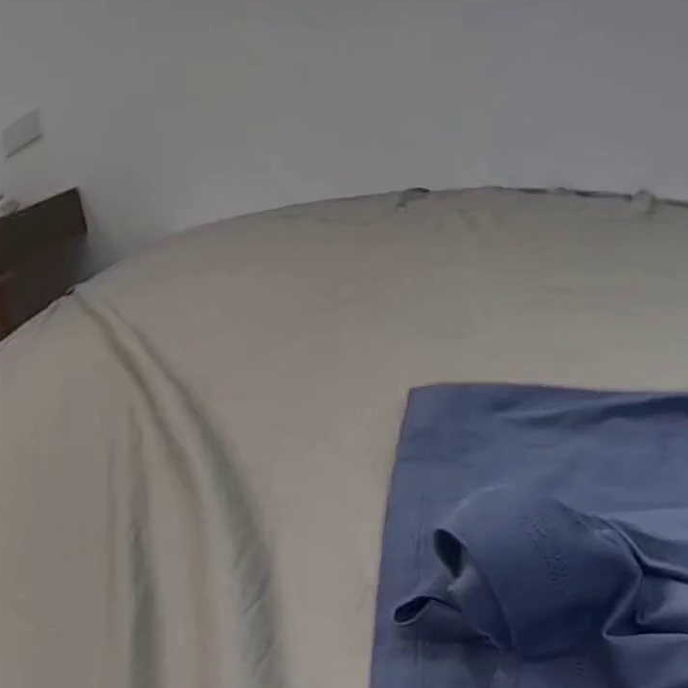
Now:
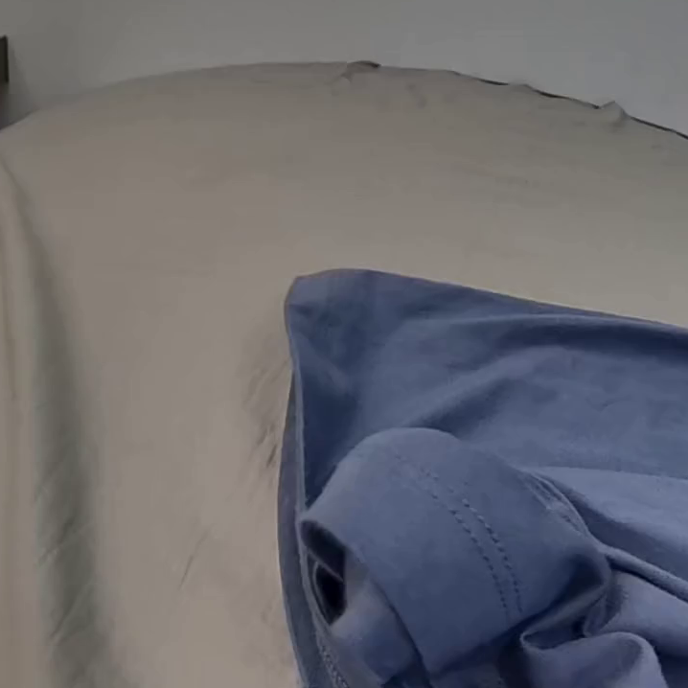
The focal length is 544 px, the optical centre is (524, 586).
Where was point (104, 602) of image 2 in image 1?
[298, 633]
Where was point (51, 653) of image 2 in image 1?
[257, 670]
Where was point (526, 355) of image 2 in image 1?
[593, 431]
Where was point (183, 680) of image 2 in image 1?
[366, 679]
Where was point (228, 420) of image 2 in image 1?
[376, 505]
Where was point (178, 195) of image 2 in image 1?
[287, 334]
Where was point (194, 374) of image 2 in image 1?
[342, 475]
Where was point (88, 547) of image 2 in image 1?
[280, 598]
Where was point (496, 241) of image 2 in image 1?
[560, 346]
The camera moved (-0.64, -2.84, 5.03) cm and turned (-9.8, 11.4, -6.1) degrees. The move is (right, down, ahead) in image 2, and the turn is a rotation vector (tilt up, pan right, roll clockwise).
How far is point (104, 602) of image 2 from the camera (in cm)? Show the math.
Match in image 1: (298, 633)
Lens distortion: too large to triangulate
Estimated depth ≈ 11.7 cm
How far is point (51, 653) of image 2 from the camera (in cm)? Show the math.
Match in image 1: (257, 670)
Lens distortion: too large to triangulate
Estimated depth ≈ 10.6 cm
